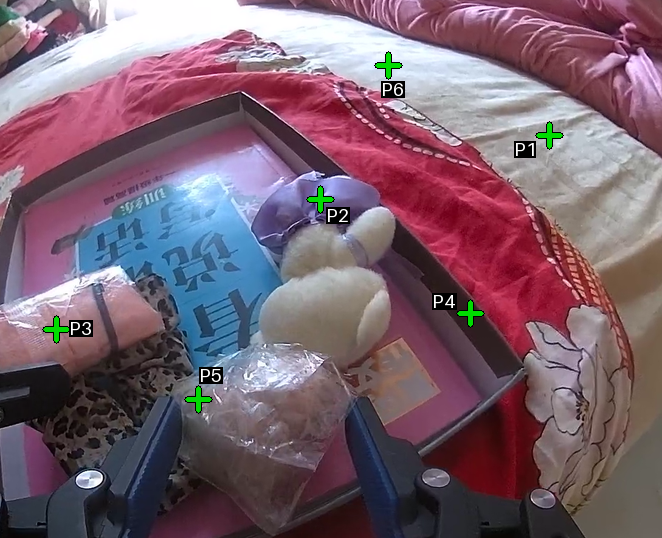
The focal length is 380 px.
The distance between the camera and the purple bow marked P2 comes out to 17.3 centimeters.
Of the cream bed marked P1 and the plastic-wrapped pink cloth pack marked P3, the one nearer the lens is the plastic-wrapped pink cloth pack.
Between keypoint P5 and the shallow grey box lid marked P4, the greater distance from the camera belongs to the shallow grey box lid marked P4.
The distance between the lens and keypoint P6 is 43.4 centimeters.
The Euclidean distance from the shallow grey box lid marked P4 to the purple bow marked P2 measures 8.3 centimeters.
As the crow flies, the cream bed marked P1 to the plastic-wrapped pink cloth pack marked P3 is 41.3 centimeters.
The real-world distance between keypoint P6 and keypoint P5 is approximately 46.3 centimeters.
